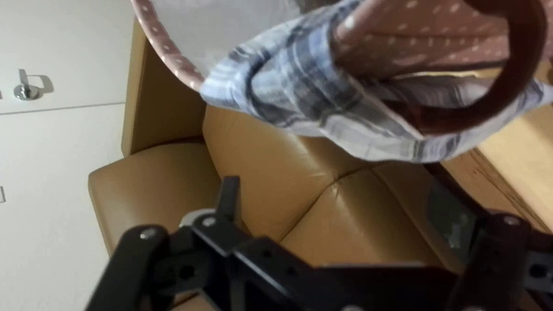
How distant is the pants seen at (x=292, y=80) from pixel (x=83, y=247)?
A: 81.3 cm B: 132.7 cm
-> B
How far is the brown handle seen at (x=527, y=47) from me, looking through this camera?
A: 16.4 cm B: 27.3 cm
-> A
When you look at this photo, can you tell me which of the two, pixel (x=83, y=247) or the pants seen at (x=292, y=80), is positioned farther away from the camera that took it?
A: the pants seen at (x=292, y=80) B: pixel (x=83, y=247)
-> B
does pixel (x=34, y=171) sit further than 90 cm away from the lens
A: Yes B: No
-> A
